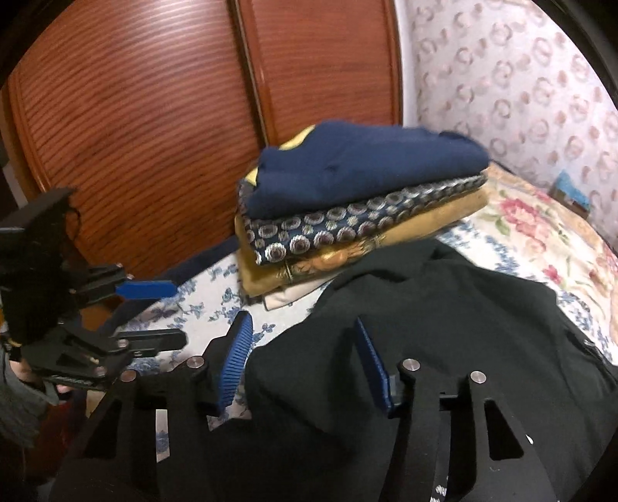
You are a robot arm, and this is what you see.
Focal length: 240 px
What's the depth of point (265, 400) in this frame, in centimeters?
11.7 centimeters

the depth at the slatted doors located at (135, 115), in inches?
16.7 inches

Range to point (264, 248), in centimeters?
18.6 centimeters

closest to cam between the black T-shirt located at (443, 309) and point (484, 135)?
the black T-shirt located at (443, 309)

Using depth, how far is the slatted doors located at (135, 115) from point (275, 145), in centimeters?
44.1 centimeters

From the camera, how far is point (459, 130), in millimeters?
1402 millimeters

